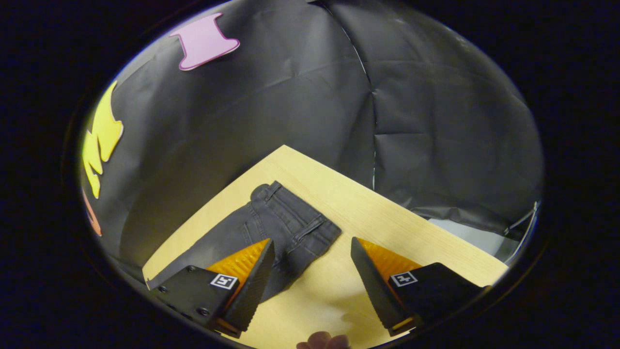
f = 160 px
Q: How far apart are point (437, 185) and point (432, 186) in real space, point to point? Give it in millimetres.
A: 25 millimetres.
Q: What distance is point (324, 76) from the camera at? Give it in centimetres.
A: 33.5 centimetres.
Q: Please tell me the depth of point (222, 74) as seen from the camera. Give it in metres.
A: 0.203 metres.
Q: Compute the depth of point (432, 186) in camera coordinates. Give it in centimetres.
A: 49.4 centimetres.
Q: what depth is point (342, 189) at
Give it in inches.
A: 8.7 inches.
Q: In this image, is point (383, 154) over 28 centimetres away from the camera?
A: Yep.
